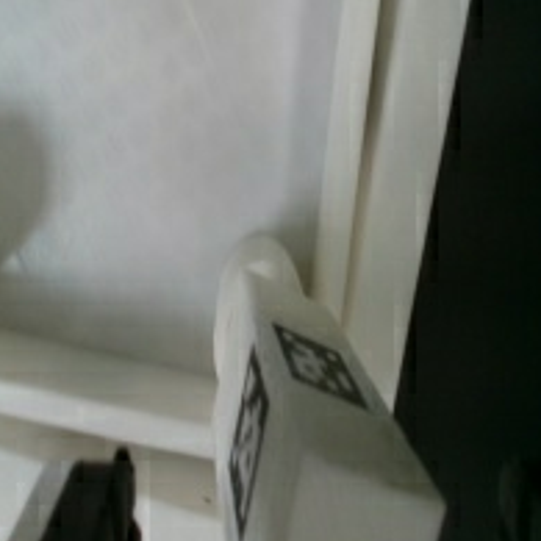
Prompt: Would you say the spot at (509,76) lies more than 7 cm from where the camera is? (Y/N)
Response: Y

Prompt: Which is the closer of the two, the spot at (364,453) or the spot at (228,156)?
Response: The spot at (364,453)

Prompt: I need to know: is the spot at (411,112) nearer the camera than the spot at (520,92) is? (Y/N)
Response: Y

